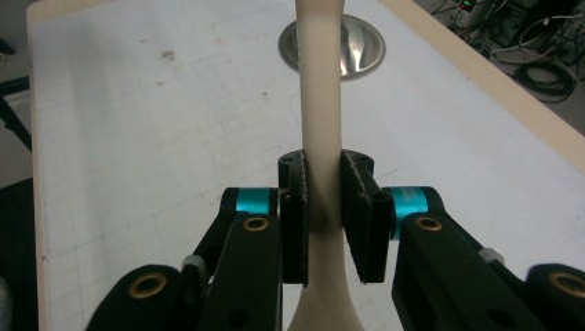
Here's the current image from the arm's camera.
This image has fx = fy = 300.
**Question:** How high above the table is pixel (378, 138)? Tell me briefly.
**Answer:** It's 0.0 inches up.

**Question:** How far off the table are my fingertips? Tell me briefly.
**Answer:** The tips are 6.6 inches up.

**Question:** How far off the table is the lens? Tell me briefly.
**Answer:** It's 10.5 inches up.

